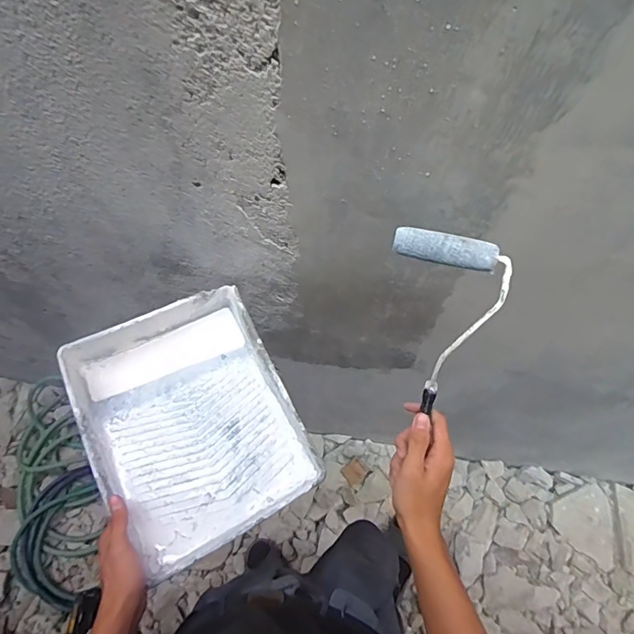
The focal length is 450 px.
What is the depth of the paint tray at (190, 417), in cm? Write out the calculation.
Edges: (129, 320), (236, 538)
True size ≈ 36.1 cm
Size in the image = √((236 − 129)² + (538 − 320)²) = 243 px
Depth = focal length × true size / size in the image = 450 × 36.1 / 243 = 66.9 cm
